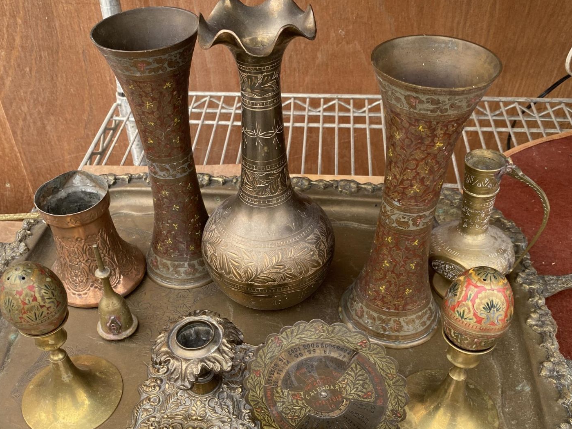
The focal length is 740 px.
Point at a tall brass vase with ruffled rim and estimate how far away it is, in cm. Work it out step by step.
Position in the image: (265, 204)
Endpoints: (255, 6), (272, 307)
Apparent size = sqrt((272 - 255)**2 + (307 - 6)**2) = 301 px
Real size ~ 24.2 cm
Distance = focal length * real size / apparent size = 740 * 24.2 / 301 = 59.5 cm
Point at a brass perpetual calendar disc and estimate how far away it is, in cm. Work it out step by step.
Position in the image: (325, 391)
Endpoints: (250, 365), (402, 416)
Apparent size = sqrt((402 - 250)**2 + (416 - 365)**2) = 160 px
Real size ~ 12.4 cm
Distance = focal length * real size / apparent size = 740 * 12.4 / 160 = 57.4 cm
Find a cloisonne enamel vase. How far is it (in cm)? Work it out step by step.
Position in the image: (413, 179)
Endpoints: (385, 344), (441, 37)
Apparent size = sqrt((441 - 385)**2 + (344 - 37)**2) = 312 px
Real size ~ 23.1 cm
Distance = focal length * real size / apparent size = 740 * 23.1 / 312 = 54.8 cm
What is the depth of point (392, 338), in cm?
63.0
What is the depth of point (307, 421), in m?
0.569
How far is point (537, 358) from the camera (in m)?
0.612
